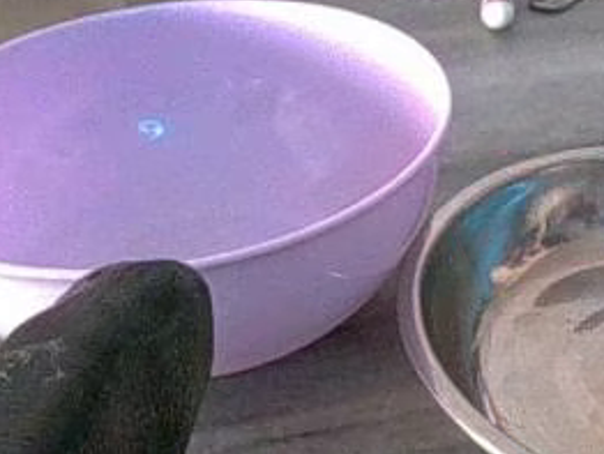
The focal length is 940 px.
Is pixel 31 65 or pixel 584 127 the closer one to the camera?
pixel 31 65

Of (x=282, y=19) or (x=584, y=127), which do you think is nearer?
(x=282, y=19)

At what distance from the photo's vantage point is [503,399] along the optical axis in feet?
0.709

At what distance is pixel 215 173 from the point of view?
284mm

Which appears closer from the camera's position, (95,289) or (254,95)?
(95,289)

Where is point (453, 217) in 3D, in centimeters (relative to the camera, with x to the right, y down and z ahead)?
(4.0, -0.3, 24.6)

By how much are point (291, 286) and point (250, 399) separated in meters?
0.047

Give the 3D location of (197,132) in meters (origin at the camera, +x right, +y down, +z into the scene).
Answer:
(-0.031, -0.029, 0.289)

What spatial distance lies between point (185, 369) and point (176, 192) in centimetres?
18.8

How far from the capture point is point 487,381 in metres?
0.219

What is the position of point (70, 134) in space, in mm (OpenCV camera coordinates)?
(-66, -27, 279)

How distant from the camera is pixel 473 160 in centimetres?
32.0

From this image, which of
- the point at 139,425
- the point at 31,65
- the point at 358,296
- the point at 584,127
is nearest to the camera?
the point at 139,425

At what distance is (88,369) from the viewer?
7.5 cm

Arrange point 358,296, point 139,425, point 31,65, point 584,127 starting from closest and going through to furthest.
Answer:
point 139,425, point 358,296, point 31,65, point 584,127

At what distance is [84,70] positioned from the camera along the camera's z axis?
0.937 feet

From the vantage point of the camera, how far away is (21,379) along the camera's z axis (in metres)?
0.073

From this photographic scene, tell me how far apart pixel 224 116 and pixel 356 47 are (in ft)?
0.156

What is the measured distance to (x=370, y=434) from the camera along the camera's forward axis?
8.64 inches

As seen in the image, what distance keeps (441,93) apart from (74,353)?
0.169 metres

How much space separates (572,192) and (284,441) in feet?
0.350

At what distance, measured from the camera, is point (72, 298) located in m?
0.089

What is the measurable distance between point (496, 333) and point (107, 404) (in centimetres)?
17.1
